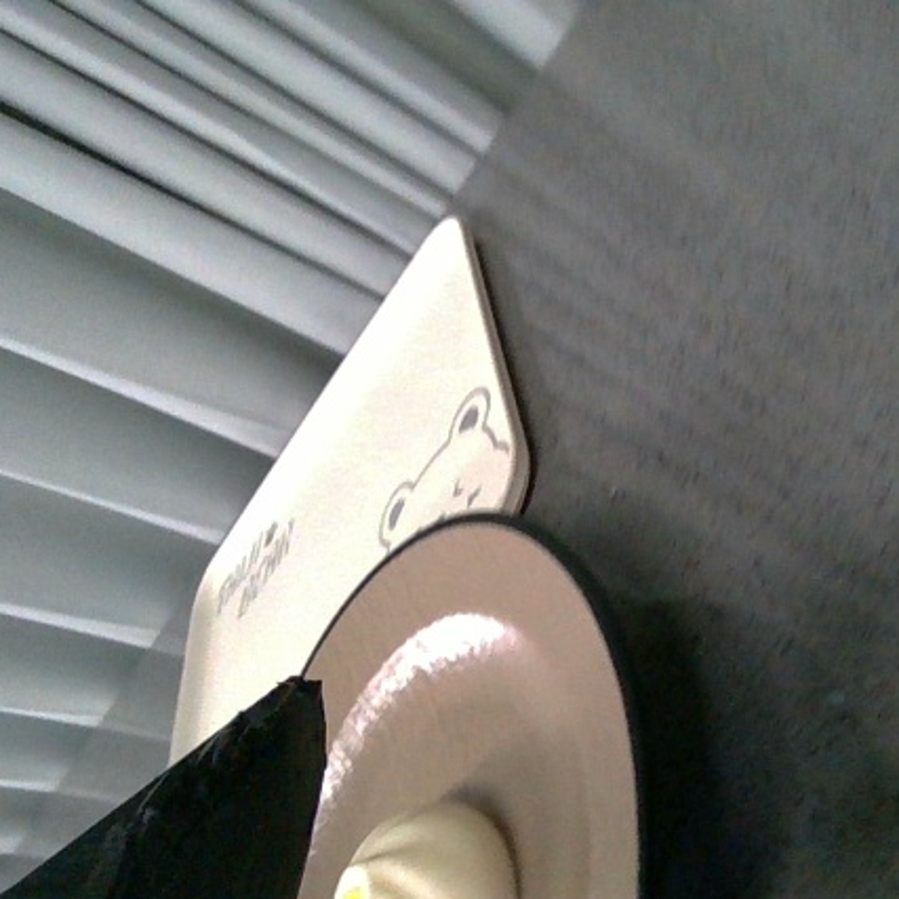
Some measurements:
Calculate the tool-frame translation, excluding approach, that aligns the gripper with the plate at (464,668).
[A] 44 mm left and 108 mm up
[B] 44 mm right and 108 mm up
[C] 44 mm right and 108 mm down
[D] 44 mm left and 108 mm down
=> D
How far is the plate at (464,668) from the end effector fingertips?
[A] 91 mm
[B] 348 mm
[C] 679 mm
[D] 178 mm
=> D
